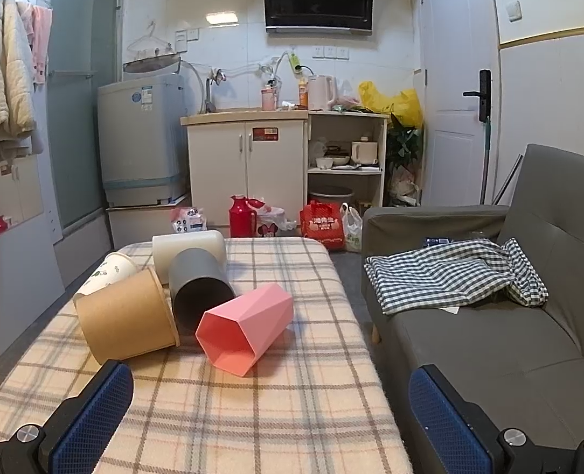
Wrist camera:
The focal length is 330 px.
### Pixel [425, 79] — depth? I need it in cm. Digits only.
195.3

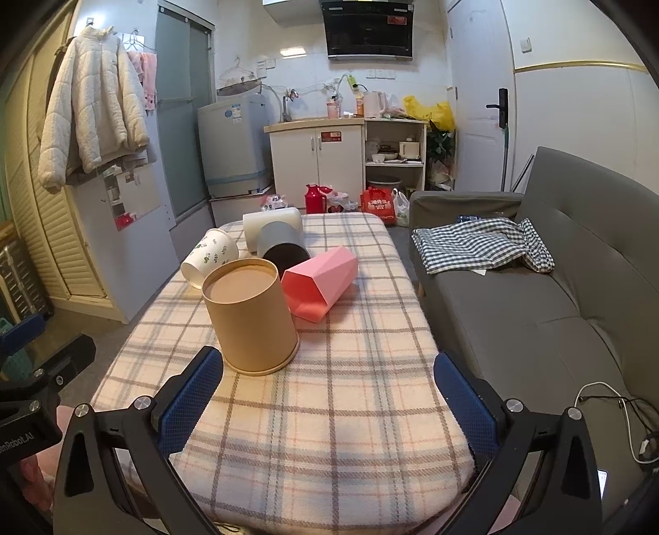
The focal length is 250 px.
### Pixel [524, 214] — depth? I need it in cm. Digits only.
83.2

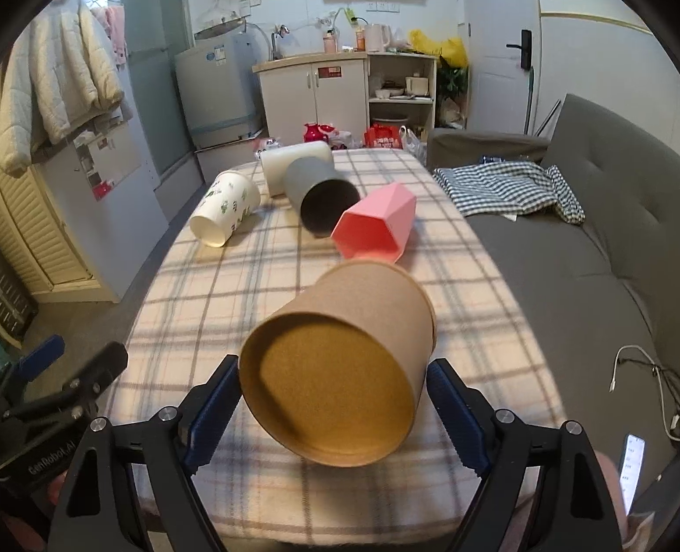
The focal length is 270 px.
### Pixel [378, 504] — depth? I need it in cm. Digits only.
11.8

